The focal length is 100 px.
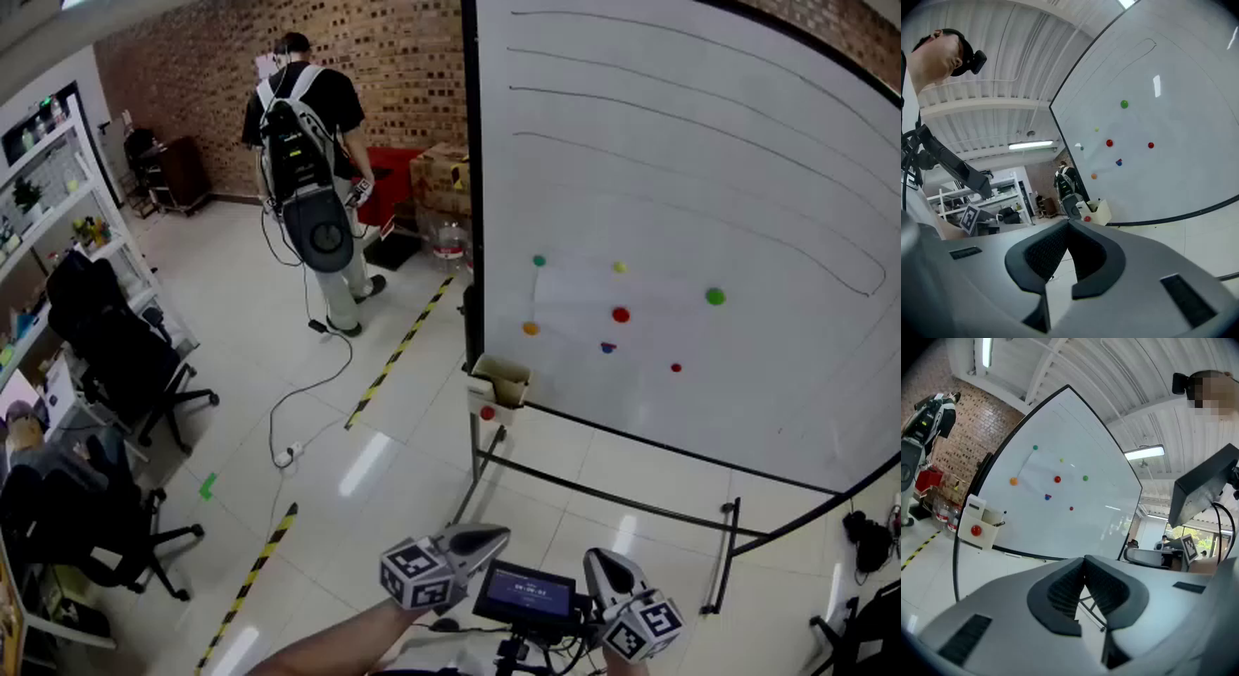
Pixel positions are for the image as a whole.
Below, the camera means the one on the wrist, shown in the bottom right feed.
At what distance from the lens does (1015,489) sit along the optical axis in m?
0.414

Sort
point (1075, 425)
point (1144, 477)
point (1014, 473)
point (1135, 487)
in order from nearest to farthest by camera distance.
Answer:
point (1014, 473) < point (1075, 425) < point (1135, 487) < point (1144, 477)

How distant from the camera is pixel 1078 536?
63.8cm

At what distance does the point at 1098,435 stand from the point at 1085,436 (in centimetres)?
12.7

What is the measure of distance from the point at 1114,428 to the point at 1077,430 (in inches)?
68.96

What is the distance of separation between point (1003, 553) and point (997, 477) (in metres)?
0.375

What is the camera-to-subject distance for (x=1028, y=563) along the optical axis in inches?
21.47

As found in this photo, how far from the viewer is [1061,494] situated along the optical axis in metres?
0.529

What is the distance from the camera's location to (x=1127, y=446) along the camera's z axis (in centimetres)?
178.4

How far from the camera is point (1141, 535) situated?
12.952ft

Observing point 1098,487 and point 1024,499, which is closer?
point 1024,499

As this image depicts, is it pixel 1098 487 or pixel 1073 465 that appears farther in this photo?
pixel 1098 487

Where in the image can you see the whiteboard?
[1066,470]

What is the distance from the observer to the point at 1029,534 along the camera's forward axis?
482mm

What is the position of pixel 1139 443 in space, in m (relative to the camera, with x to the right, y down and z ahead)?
(1.414, -1.349, 1.538)

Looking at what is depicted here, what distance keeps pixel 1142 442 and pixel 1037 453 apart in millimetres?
2205

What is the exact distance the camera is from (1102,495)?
684mm

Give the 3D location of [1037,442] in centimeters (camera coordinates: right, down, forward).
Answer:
(-16.2, -30.0, 41.7)
